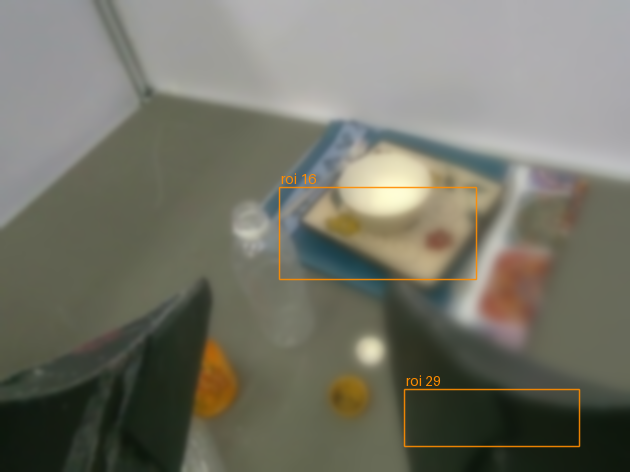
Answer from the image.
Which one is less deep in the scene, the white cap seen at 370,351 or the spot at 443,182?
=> white cap seen at 370,351
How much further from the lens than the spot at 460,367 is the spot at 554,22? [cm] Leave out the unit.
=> 49.1
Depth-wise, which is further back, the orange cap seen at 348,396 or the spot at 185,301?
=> orange cap seen at 348,396
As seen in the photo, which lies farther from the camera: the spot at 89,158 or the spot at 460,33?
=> spot at 89,158
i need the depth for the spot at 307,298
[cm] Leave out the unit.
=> 49.5
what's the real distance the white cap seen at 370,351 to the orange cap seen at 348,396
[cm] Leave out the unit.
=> 5.5
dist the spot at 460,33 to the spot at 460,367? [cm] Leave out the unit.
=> 65.5
